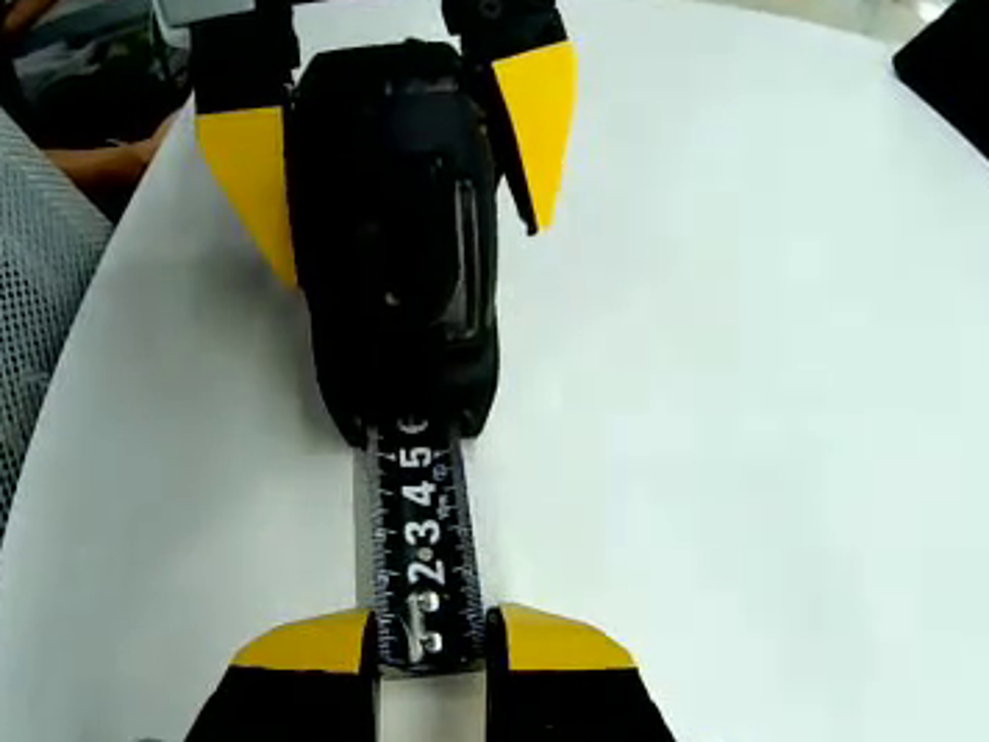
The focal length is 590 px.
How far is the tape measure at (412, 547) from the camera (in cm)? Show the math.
True size ≈ 2.3 cm
Edges: (373, 550), (473, 544)
Apparent size = √((473 - 373)² + (550 - 544)²) = 100 px
Distance from the camera = focal length × true size / apparent size = 590 × 2.3 / 100 = 13.6 cm
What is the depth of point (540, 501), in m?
0.145
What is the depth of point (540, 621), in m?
0.093
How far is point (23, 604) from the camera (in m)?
0.122
